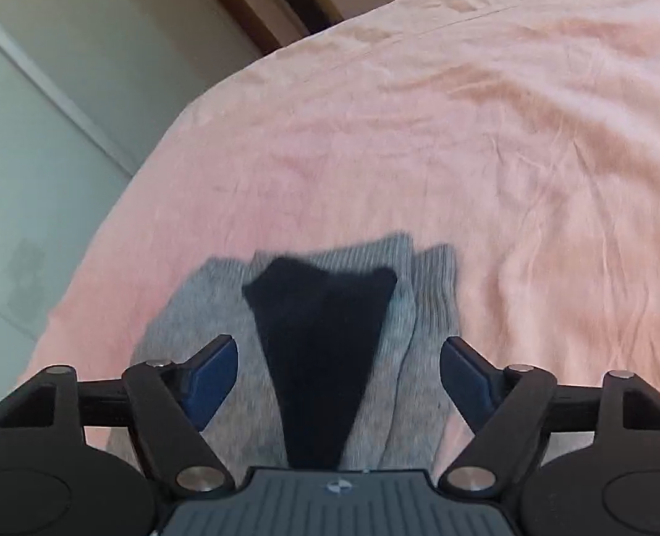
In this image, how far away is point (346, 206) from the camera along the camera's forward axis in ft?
1.14

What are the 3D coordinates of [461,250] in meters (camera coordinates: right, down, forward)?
(0.076, -0.010, 0.258)

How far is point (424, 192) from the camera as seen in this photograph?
305 mm

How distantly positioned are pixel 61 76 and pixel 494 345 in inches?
43.68

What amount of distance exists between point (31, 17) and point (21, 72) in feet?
0.60

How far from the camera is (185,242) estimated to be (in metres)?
0.47

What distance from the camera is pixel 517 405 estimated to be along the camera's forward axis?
0.256 ft

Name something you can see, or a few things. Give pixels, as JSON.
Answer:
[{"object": "dark navy panel", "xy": [325, 348]}]

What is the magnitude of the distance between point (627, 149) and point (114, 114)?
1123 mm

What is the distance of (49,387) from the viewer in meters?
0.08

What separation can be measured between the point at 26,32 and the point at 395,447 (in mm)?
1164

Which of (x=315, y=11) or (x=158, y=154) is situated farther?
(x=315, y=11)

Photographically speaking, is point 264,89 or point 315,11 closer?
point 264,89

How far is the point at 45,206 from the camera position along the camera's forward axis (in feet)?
2.76

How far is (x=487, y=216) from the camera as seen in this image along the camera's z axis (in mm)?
260

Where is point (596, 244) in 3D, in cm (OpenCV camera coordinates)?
(13.5, -1.0, 20.5)

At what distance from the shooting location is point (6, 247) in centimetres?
76.0

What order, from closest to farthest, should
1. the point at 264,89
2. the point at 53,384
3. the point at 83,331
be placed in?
the point at 53,384
the point at 83,331
the point at 264,89
